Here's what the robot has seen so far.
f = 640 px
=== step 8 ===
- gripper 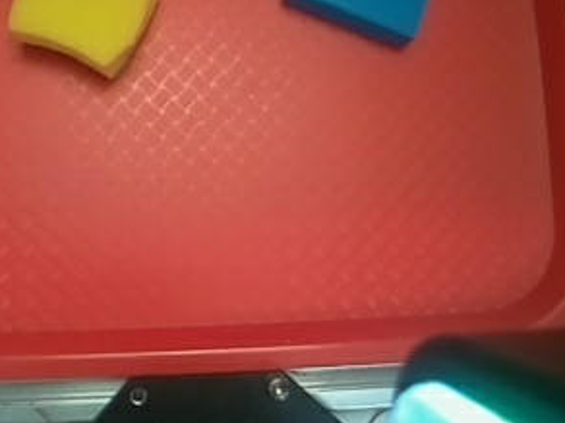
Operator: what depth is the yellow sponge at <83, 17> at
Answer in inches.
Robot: 10.2in, roughly.
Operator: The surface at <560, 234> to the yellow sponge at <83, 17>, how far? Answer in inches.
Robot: Close to 9.5in.
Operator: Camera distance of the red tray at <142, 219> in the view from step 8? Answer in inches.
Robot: 11.3in, roughly.
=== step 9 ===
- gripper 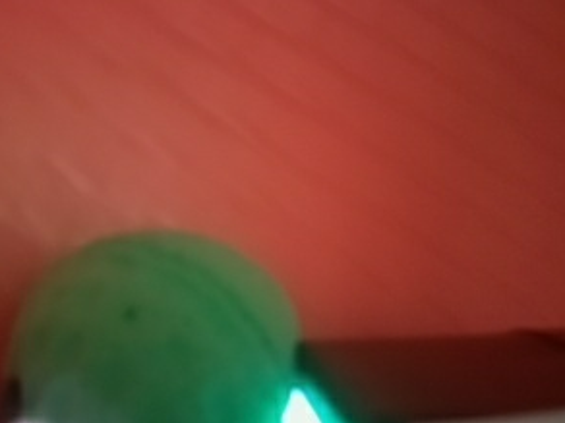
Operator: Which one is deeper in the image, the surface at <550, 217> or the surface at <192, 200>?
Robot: The surface at <550, 217>, I'd say.
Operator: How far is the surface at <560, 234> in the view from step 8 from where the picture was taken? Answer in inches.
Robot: Roughly 12.7in.
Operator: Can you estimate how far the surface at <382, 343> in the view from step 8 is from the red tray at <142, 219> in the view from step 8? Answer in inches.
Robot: Around 4.7in.
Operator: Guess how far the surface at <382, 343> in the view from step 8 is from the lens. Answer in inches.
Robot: 11.5in, roughly.
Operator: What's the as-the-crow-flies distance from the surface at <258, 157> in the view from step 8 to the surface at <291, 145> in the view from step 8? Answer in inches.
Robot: Best guess: 0.6in.
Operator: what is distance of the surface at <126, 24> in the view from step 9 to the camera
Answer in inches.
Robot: Somewhere near 3.6in.
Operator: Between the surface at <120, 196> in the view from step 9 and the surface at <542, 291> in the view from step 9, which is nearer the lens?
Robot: Going with the surface at <120, 196> in the view from step 9.
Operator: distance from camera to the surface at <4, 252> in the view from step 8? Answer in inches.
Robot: It's 10.8in away.
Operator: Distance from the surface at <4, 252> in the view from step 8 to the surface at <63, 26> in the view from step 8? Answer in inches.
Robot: I get 4.1in.
